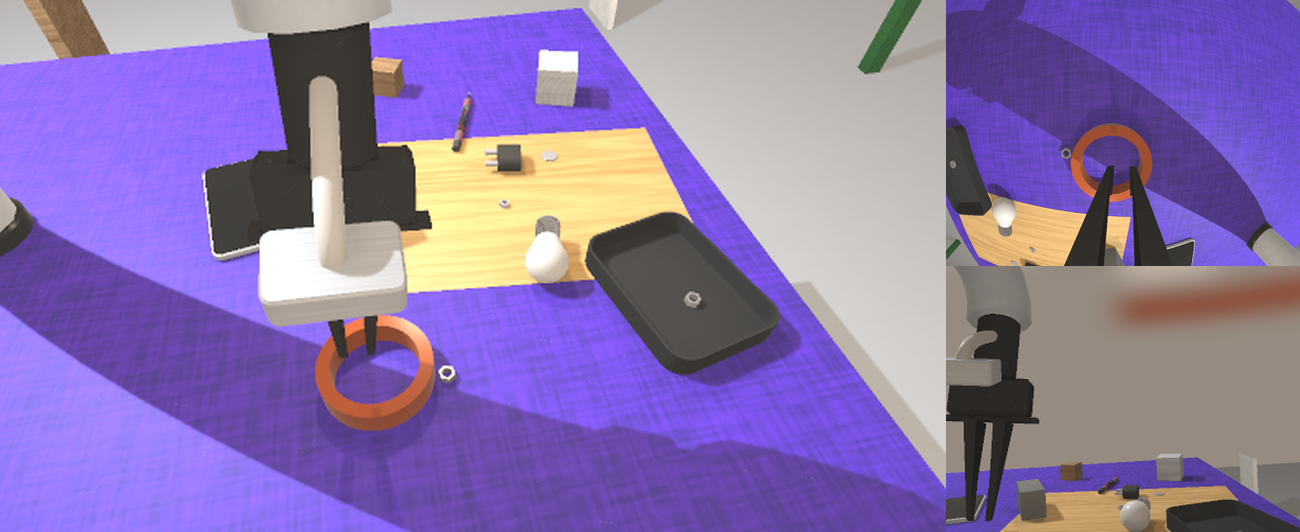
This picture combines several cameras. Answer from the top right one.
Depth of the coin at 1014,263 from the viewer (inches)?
9.4 in
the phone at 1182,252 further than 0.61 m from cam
no
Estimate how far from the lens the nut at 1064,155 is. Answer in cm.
20.9 cm
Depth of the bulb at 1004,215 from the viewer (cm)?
18.0 cm
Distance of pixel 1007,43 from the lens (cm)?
17.8 cm
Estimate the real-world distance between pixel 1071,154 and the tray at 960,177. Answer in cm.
24.8 cm
